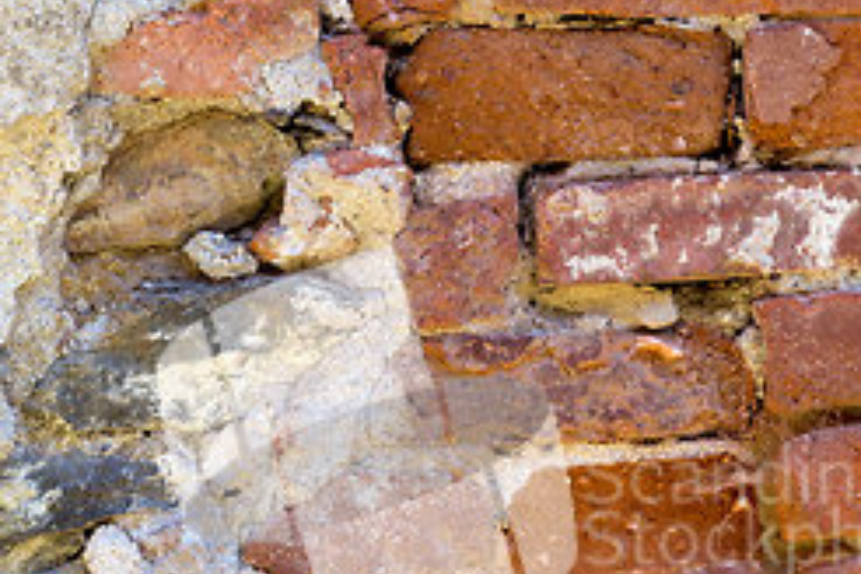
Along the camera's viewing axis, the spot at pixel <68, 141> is 112.5 cm out.
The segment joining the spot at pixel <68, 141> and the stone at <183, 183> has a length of 6.4 cm.
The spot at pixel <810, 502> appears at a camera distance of 115.1 cm.
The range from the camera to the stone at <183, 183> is 115.8 cm.
